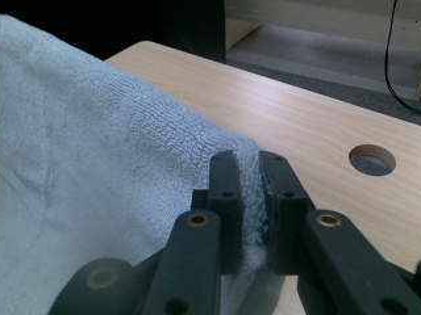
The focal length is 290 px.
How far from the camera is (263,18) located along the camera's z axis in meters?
1.484

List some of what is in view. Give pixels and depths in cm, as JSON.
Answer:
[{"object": "tabletop", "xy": [371, 160], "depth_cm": 32.5}]

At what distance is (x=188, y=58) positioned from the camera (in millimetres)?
562

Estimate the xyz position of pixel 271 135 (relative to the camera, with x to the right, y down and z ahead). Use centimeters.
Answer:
(8.2, -2.9, 37.9)

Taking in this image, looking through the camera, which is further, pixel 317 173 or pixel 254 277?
pixel 317 173

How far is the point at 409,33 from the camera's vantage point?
1166 millimetres

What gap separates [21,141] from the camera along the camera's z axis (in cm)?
26.1

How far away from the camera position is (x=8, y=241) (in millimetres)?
299

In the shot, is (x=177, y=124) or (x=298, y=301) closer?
(x=177, y=124)

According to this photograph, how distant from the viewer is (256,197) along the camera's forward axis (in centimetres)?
9.2

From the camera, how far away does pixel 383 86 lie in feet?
4.696

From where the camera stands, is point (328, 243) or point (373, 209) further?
point (373, 209)

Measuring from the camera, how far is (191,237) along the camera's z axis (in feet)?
0.206

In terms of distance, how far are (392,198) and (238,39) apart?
1.921 metres

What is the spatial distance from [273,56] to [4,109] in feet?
5.747

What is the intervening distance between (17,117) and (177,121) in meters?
0.188

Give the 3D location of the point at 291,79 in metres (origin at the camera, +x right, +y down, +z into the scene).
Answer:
(0.458, -0.442, 1.596)
